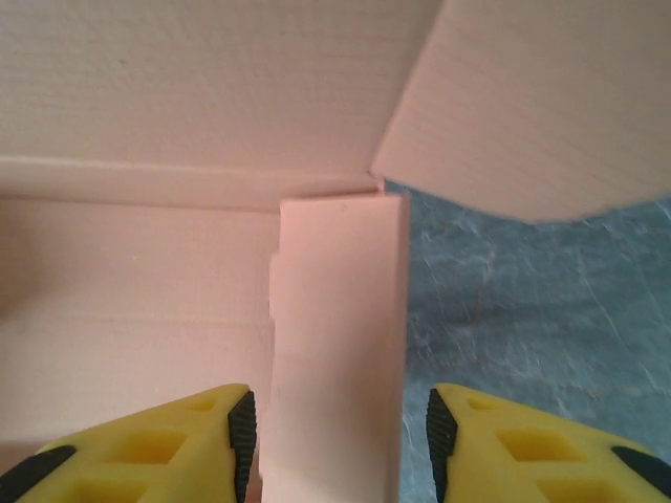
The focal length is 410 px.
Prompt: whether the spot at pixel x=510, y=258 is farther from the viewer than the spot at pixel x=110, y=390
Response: yes

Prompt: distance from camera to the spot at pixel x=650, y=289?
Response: Maybe 160 millimetres.

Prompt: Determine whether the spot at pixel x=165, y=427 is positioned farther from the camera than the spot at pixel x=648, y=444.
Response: no

